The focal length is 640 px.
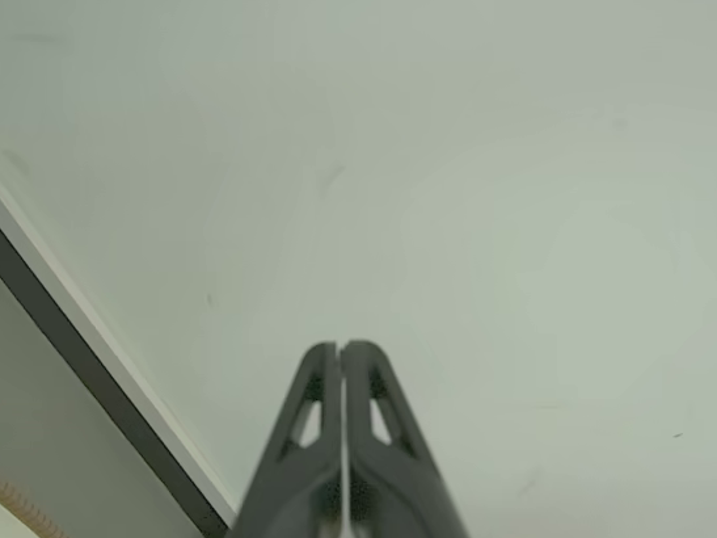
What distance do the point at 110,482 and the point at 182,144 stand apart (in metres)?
0.41

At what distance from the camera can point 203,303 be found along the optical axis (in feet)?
2.18

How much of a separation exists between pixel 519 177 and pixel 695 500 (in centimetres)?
46.2

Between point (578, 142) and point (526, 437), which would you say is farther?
point (526, 437)

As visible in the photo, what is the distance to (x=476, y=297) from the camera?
63.3cm

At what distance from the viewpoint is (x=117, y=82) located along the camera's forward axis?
55.6 cm

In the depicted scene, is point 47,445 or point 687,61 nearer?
point 687,61

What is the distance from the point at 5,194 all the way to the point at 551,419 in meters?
0.61

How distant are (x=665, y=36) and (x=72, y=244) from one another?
1.855ft

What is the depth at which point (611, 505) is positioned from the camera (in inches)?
29.81

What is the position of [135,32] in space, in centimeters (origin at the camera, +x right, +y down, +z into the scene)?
(-18.6, -19.7, 53.4)

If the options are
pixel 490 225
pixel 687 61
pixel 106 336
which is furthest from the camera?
pixel 106 336

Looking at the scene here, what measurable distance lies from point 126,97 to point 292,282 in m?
0.23

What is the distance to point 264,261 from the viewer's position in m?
0.63

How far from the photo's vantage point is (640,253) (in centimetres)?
59.8

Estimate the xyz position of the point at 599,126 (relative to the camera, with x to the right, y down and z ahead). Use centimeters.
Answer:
(19.9, -11.7, 54.6)

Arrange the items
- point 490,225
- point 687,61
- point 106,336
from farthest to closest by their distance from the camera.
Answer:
point 106,336
point 490,225
point 687,61

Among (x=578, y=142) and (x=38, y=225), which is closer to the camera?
(x=578, y=142)

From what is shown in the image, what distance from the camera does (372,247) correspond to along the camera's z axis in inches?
24.23

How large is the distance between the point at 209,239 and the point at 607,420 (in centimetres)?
46.5

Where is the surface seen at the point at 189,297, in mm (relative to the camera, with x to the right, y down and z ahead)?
(-178, 30, 660)

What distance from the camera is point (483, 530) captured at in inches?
31.40

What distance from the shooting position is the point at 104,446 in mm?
726
